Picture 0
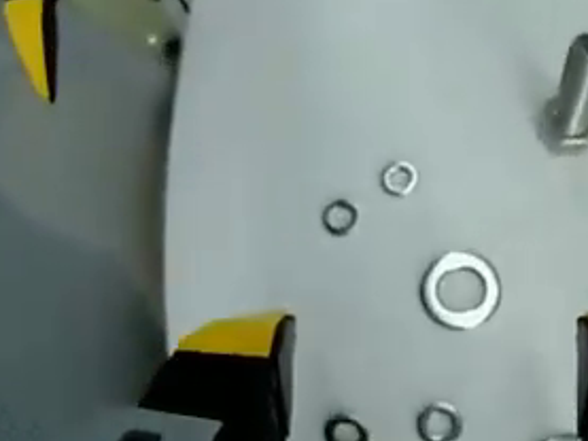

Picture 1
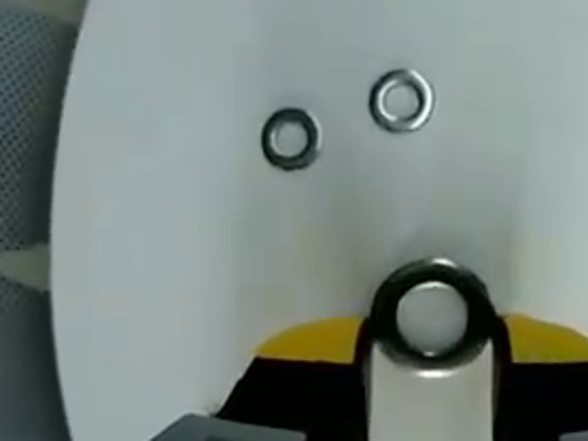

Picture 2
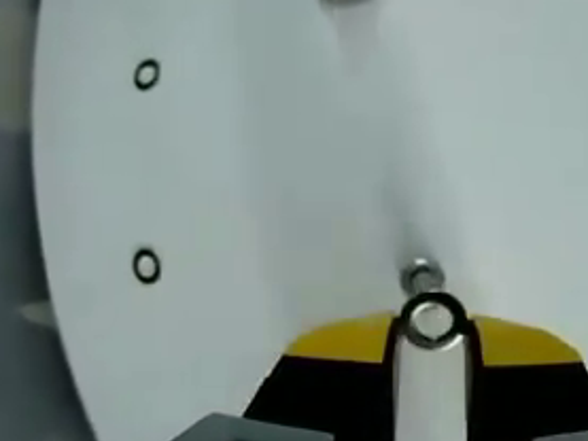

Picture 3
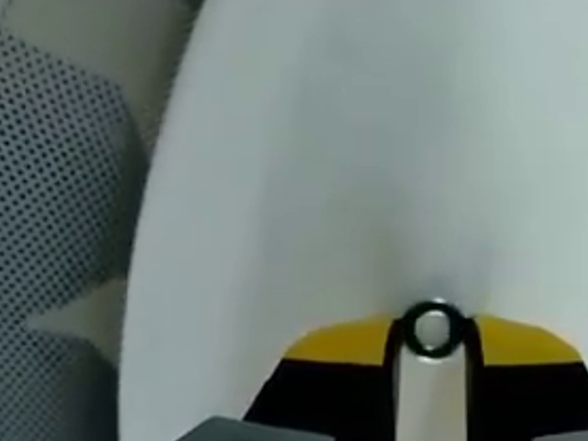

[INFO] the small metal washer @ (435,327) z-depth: 12.2 cm
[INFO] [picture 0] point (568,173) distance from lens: 19.3 cm
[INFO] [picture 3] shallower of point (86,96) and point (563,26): point (563,26)
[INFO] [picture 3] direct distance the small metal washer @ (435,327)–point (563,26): 10.6 cm
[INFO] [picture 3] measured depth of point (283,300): 13.7 cm
